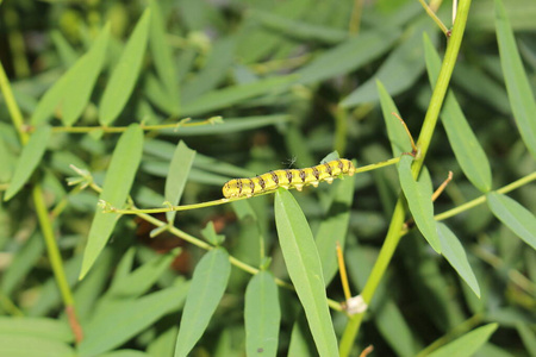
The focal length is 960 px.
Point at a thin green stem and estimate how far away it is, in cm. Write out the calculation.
Location: (142, 126)
Endpoints: (32, 129), (220, 119)
Span in the image = sqrt((220 - 32)^2 + (129 - 119)^2) = 188 px
Actual span: about 5.4 cm
Distance from the camera = focal length * actual span / span in the image = 960 * 5.4 / 188 = 27.6 cm
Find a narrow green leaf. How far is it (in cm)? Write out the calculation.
Location: (460, 130)
Endpoints: (424, 36), (485, 192)
Span in the image = sqrt((485 - 424)^2 + (192 - 36)^2) = 168 px
Actual span: about 4.4 cm
Distance from the camera = focal length * actual span / span in the image = 960 * 4.4 / 168 = 25.1 cm
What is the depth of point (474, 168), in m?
0.253
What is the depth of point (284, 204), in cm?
21.9
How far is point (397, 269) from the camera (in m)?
0.359
